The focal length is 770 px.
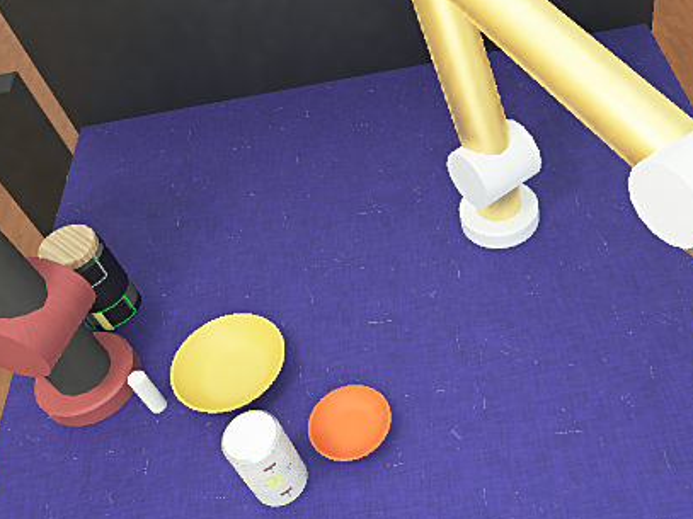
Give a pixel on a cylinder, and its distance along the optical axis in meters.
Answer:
(147, 392), 1.039 meters

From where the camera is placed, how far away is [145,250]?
1284mm

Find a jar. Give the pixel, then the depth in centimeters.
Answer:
(97, 271), 110.9 centimeters

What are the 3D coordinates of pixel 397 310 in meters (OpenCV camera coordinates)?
(0.074, 0.072, 1.092)

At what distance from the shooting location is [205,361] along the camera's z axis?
3.614 ft

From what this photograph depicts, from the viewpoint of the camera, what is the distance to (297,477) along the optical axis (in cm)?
92.4

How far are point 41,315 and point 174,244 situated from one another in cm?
33.4

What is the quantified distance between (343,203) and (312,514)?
1.682ft

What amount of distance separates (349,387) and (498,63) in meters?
0.719

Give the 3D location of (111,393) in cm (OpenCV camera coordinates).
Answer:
(-30.3, 17.7, 107.1)

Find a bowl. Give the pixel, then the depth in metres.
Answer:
(227, 363), 1.096 metres

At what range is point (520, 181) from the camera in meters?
1.054

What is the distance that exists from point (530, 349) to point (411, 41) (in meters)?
0.677

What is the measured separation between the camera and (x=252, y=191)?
132.1 cm

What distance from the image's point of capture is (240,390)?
106.2 cm

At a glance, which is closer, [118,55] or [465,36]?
[465,36]

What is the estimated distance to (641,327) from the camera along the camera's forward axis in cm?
98.0

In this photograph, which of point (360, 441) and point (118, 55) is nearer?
point (360, 441)

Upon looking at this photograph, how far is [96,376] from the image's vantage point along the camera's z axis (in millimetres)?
1075
